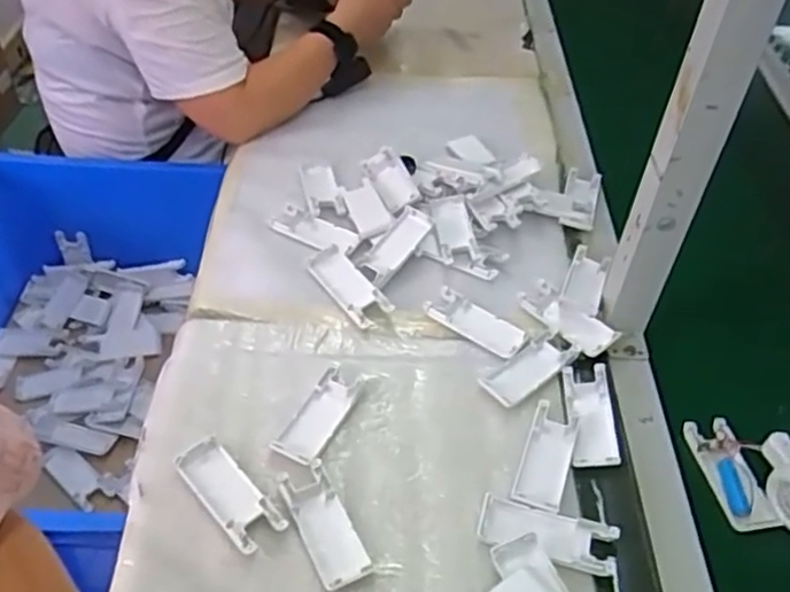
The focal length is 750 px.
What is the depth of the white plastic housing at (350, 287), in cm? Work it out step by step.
Endpoints: (313, 256), (374, 324)
Actual size ≈ 9.2 cm
Size in the image = √((374 - 313)² + (324 - 256)²) = 91 px
Distance from the camera = focal length · actual size / size in the image = 750 · 9.2 / 91 = 75.8 cm
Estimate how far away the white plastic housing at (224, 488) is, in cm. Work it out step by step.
Endpoints: (178, 455), (255, 551)
Actual size ≈ 9.8 cm
Size in the image = √((255 - 178)² + (551 - 455)²) = 123 px
Distance from the camera = focal length · actual size / size in the image = 750 · 9.8 / 123 = 59.8 cm
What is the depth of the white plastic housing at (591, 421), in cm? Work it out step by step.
Endpoints: (595, 364), (607, 467)
Actual size ≈ 9.3 cm
Size in the image = √((607 - 595)² + (467 - 364)²) = 104 px
Distance from the camera = focal length · actual size / size in the image = 750 · 9.3 / 104 = 67.1 cm
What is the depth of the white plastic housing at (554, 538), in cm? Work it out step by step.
Endpoints: (477, 531), (613, 568)
Actual size ≈ 11.0 cm
Size in the image = √((613 - 477)² + (568 - 531)²) = 141 px
Distance from the camera = focal length · actual size / size in the image = 750 · 11.0 / 141 = 58.5 cm
